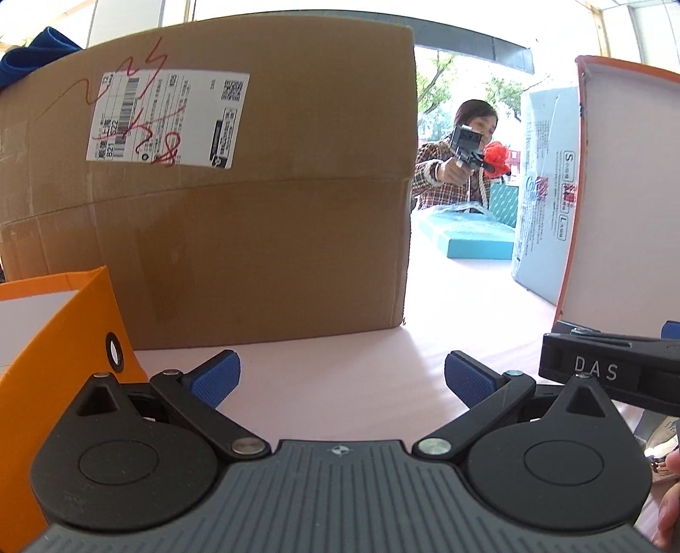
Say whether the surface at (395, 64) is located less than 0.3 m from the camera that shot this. yes
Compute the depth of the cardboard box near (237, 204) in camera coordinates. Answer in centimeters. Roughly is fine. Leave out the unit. 22
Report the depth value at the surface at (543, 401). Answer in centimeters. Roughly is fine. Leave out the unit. 8
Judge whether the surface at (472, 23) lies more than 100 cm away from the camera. yes
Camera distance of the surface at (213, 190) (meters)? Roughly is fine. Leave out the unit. 0.21
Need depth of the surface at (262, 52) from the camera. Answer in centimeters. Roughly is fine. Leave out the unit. 18
